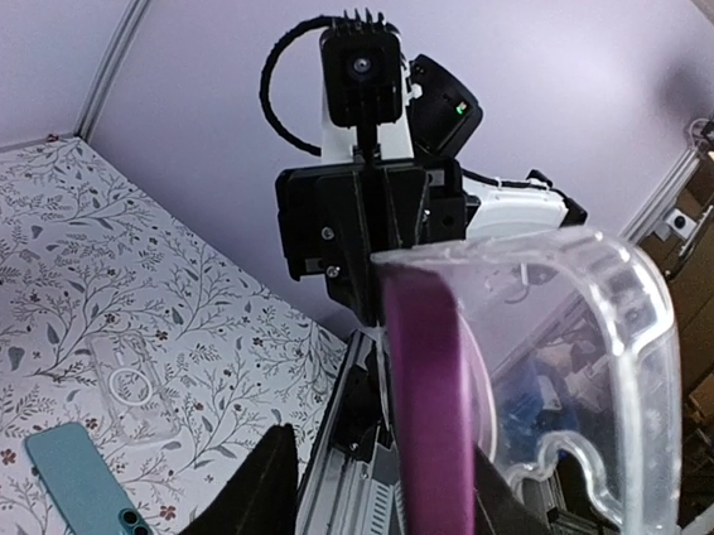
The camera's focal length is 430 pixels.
What is the lateral distance, with direction, from the gripper tips to the teal phone @ [93, 502]? (Unit: cm) A rough figure will do.
=> Something like 25 cm to the left.
If the end effector travels 4 cm straight along where it's pointed, does it stop short of the teal phone @ [93, 502]? Yes or no?
=> yes
To aim straight at the teal phone @ [93, 502], how far up or down in the gripper frame should the gripper travel? (Unit: cm) A rough figure will do.
=> Offset is 27 cm down.
